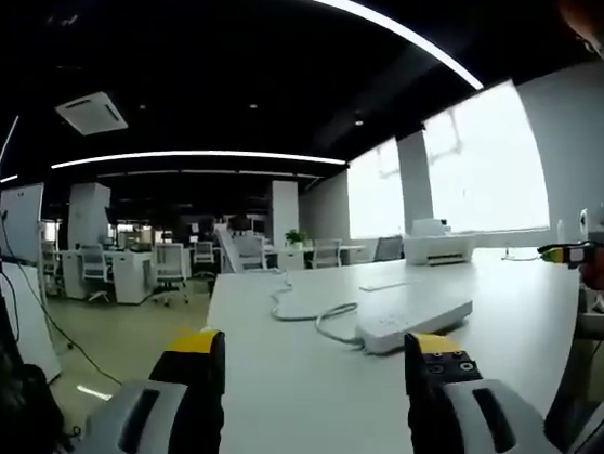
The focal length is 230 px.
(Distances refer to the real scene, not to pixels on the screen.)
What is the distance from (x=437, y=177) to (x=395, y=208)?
1.048m

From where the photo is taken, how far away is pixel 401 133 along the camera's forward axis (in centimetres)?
344.6

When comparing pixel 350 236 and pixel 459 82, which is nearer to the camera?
pixel 459 82

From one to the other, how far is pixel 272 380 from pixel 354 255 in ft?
12.581

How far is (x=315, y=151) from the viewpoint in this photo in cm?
452.3

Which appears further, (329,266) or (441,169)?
(329,266)

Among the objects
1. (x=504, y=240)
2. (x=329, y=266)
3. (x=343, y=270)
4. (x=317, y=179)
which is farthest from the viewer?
(x=317, y=179)

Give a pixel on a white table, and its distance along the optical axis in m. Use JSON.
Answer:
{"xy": [306, 403], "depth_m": 0.172}

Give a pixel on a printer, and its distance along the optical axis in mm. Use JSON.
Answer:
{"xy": [440, 249], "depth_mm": 1109}

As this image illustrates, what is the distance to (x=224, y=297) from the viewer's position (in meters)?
0.615

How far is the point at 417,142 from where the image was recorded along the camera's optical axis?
3.122 m

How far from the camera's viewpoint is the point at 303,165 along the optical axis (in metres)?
5.575

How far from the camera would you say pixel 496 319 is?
0.275m

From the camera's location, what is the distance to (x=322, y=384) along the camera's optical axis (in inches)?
8.15

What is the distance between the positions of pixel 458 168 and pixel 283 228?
455.1cm

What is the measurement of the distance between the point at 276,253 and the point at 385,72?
2.841 m

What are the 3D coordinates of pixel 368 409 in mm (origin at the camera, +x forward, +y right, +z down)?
(154, 60, 168)

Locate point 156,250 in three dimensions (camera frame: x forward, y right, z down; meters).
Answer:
(2.857, -2.155, 0.341)

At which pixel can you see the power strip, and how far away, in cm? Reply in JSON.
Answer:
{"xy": [415, 319], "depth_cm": 29.2}

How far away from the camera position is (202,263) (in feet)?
17.092
